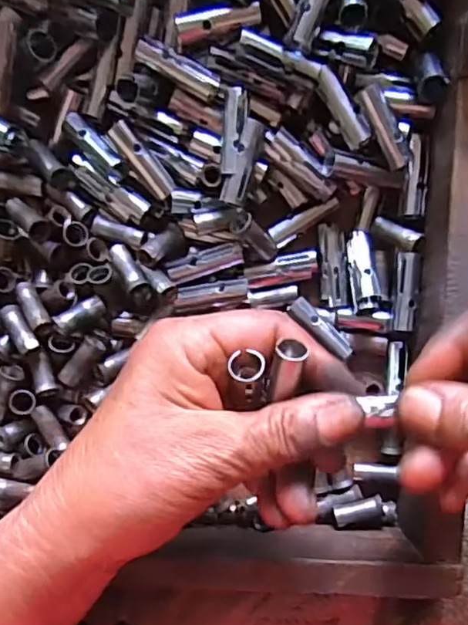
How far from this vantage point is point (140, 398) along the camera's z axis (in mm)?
207

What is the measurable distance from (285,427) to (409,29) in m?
0.19

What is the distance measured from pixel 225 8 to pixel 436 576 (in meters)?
0.26

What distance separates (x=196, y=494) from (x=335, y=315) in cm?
13.3

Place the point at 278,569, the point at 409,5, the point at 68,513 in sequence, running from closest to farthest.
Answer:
the point at 68,513 < the point at 278,569 < the point at 409,5

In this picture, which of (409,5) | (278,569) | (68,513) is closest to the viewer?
(68,513)

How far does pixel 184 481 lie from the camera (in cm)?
19.6

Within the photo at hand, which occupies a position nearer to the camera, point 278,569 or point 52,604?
point 52,604

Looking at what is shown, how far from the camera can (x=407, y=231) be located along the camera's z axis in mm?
287

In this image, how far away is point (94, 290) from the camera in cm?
29.4

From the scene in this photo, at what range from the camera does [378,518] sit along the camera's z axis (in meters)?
0.29

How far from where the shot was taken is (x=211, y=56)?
28.3 centimetres

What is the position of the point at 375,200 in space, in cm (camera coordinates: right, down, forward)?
(7.0, -5.3, 30.1)

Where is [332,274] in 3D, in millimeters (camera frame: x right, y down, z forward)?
(49, -17, 300)

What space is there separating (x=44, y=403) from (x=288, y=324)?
0.13 meters

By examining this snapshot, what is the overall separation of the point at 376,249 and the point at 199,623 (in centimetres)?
22.2

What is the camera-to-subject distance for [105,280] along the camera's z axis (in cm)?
29.0

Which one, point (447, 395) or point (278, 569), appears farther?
point (278, 569)

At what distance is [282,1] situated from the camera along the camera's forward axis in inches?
11.02

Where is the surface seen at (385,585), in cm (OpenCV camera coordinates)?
(6.8, 12.2, 25.0)

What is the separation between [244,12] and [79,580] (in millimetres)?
242

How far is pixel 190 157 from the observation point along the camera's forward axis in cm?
29.5
